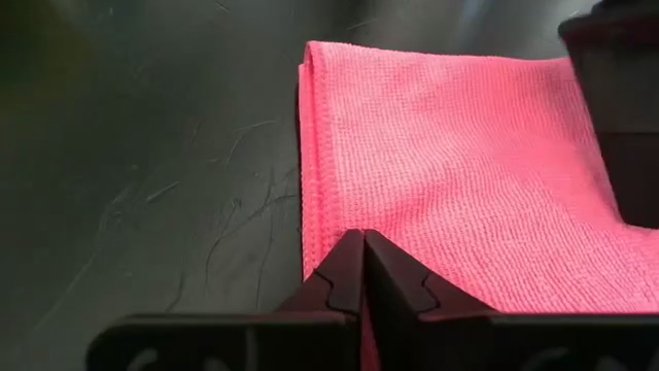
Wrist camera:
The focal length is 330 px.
sensor-to-surface at (180, 225) distance - 104 millimeters.
depth to the surface at (94, 73) - 126 millimeters.
the surface at (304, 318) depth value - 35 millimeters.
the surface at (390, 142) vs the surface at (436, 303) depth delta - 68 millimeters.
the surface at (168, 18) distance to camera - 150 millimeters.
the surface at (448, 49) distance from lens - 171 millimeters.
